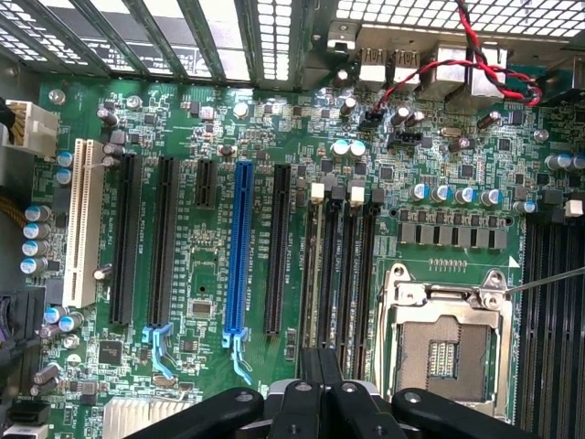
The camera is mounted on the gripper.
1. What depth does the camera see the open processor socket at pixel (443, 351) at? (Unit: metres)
0.199 m
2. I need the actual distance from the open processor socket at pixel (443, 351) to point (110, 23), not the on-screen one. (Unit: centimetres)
22.8 cm
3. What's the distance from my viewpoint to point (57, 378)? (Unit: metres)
0.194 m
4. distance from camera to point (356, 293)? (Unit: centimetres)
19.9 cm
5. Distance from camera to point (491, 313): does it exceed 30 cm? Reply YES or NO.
NO
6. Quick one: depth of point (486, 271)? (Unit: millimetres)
203 mm
